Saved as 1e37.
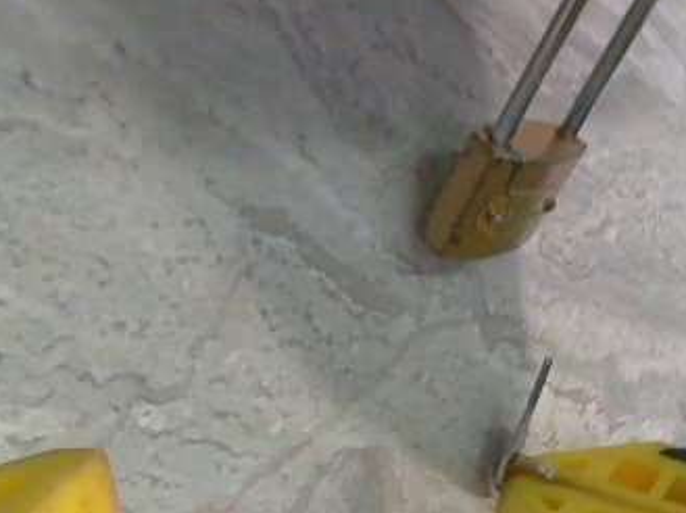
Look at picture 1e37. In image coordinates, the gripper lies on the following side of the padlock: left.
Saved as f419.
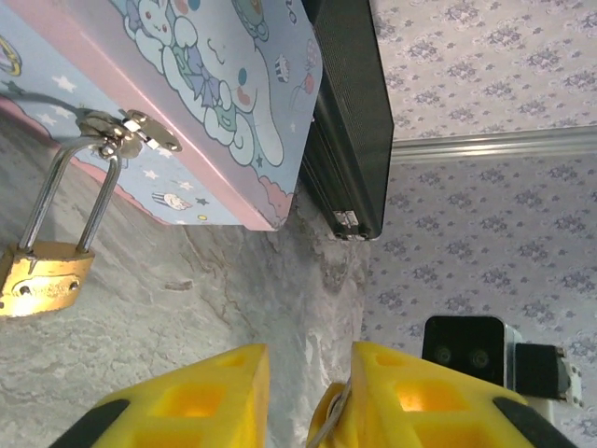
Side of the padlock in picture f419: left.
